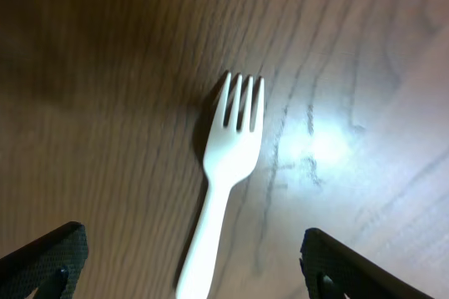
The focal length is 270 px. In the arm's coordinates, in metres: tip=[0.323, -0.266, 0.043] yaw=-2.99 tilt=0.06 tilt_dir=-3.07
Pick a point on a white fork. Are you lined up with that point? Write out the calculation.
White fork: at (229, 161)
Going straight down, the gripper lands at: (185, 171)
Gap right in the picture: about 0.021 m
Gap up in the picture: about 0.011 m
Picture right, in the arm's axes = (cos(yaw), sin(yaw)) = (cos(-2.99), sin(-2.99)) = (-0.989, -0.151)
Picture up, in the arm's axes = (-sin(yaw), cos(yaw)) = (0.151, -0.989)
Move = gap right * picture right + gap up * picture up = 0.021 * (-0.989, -0.151) + 0.011 * (0.151, -0.989) = (-0.019, -0.014) m
Goal = tip + move = (0.323, -0.266) + (-0.019, -0.014) = (0.304, -0.280) m
Length of the move = sqrt((-0.019)^2 + (-0.014)^2) = 0.024 m
Lined up (within 0.02 m)? 0.024 >= 0.02, so no
